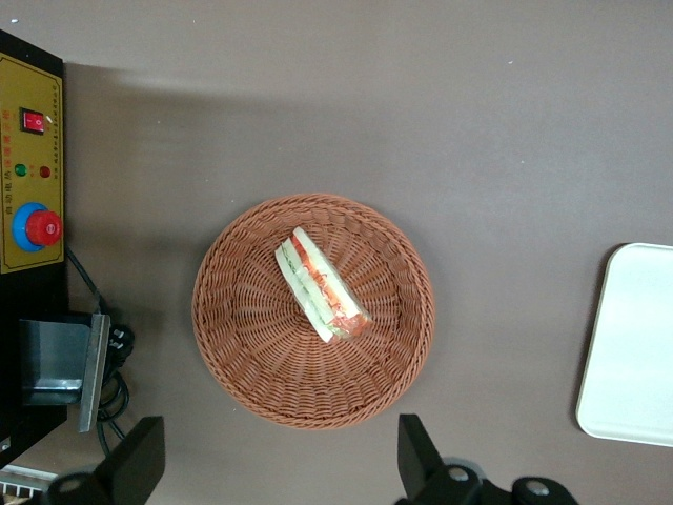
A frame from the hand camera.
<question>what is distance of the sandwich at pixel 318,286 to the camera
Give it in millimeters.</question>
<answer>In this image, the depth of the sandwich at pixel 318,286 is roughly 438 millimeters.</answer>
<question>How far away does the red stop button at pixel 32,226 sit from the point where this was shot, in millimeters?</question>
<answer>The camera sees the red stop button at pixel 32,226 at a depth of 466 millimeters.</answer>
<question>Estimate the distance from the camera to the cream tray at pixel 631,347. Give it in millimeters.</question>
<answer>In this image, the depth of the cream tray at pixel 631,347 is roughly 531 millimeters.</answer>
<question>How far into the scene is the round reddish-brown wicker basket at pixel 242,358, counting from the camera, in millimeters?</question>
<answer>From the lens, the round reddish-brown wicker basket at pixel 242,358 is about 535 millimeters away.</answer>
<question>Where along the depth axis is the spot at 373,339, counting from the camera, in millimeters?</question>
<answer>In camera coordinates, the spot at 373,339 has a depth of 534 millimeters.</answer>
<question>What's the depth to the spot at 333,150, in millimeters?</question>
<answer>The spot at 333,150 has a depth from the camera of 517 millimeters.</answer>
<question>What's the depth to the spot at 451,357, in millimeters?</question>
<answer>The spot at 451,357 has a depth from the camera of 547 millimeters.</answer>
